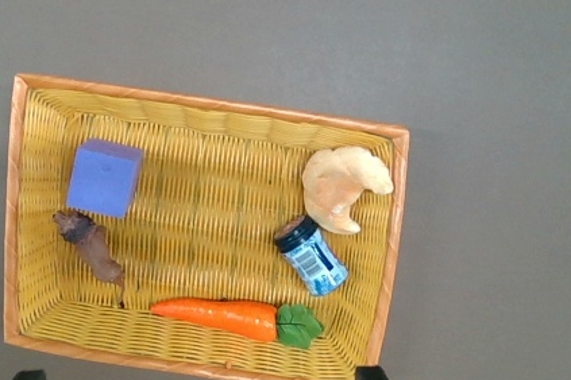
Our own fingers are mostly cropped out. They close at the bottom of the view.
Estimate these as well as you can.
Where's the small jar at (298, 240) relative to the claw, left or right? right
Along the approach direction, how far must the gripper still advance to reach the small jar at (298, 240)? 38 centimetres
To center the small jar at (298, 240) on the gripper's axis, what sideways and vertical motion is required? right by 8 centimetres, down by 4 centimetres
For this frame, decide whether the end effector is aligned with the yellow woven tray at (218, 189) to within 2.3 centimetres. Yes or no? yes
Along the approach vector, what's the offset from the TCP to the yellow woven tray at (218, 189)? 42 centimetres
